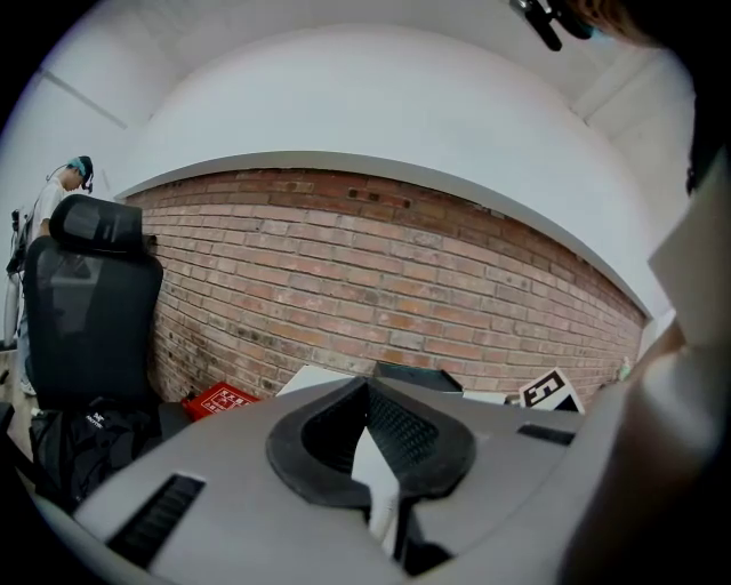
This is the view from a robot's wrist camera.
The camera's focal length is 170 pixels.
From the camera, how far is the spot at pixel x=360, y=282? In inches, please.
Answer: about 22.4 in
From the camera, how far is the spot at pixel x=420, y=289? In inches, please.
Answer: about 22.2 in
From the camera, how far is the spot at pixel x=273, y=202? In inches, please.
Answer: about 23.0 in
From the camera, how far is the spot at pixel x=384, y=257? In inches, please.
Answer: about 22.4 in
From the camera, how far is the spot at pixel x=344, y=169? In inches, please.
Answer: about 20.5 in
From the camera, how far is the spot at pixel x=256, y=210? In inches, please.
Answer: about 23.1 in
